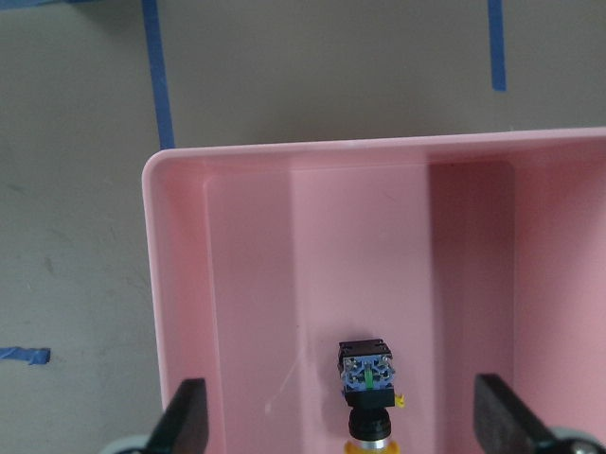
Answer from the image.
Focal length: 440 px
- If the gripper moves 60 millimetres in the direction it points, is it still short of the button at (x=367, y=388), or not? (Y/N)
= Y.
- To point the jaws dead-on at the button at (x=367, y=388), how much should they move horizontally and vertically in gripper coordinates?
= Right 28 millimetres, then down 61 millimetres.
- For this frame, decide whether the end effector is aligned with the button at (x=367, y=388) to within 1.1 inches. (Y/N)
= N.
